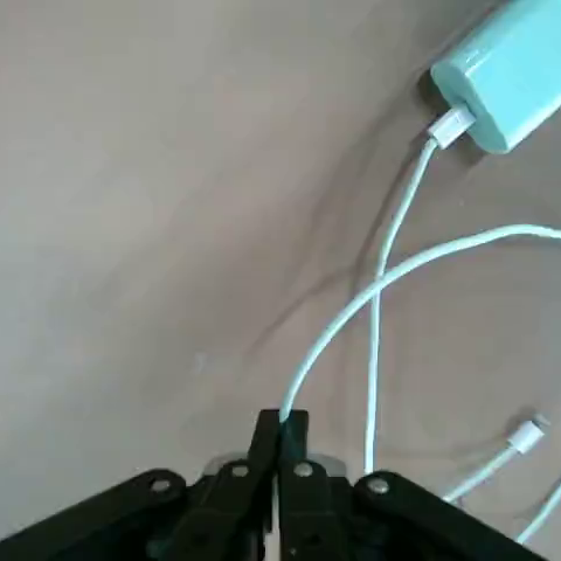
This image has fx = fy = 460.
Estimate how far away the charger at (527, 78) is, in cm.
17.1
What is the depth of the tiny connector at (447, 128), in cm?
17.4
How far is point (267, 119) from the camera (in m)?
0.181
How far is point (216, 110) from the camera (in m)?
0.177
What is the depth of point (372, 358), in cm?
22.4
